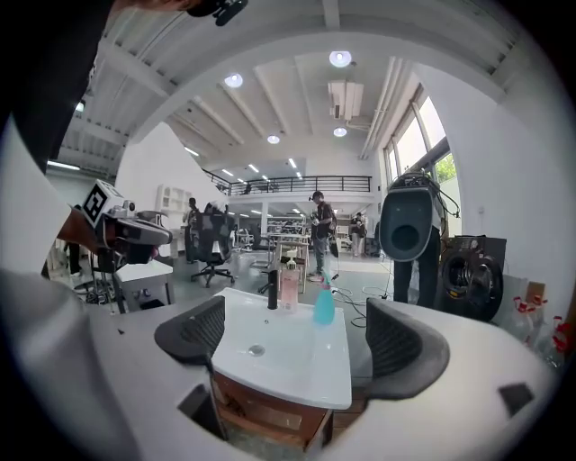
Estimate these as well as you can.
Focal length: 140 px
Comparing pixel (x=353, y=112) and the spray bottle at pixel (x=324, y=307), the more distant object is pixel (x=353, y=112).
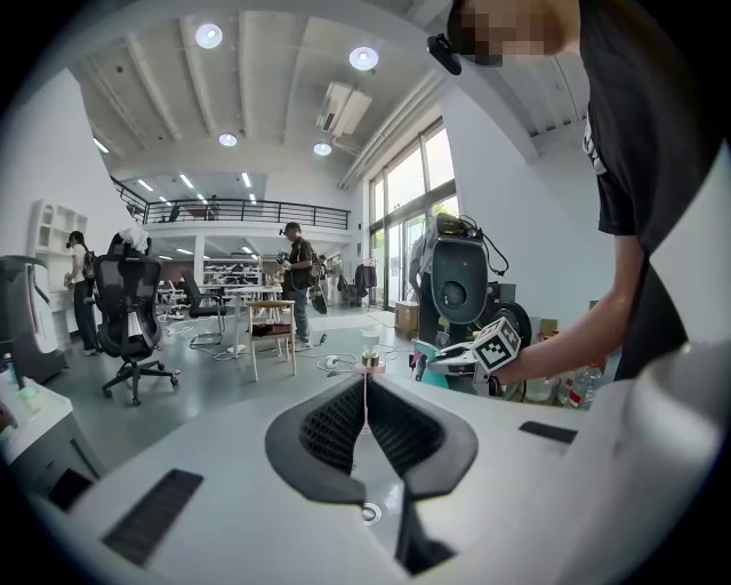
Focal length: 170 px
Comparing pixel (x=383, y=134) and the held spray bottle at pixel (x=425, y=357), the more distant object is pixel (x=383, y=134).
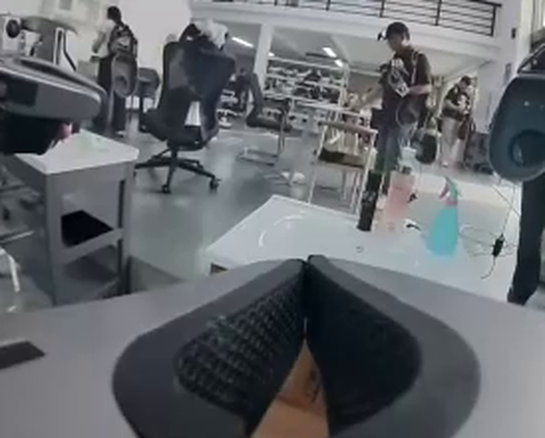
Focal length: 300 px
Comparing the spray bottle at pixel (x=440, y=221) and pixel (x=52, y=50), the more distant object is pixel (x=52, y=50).
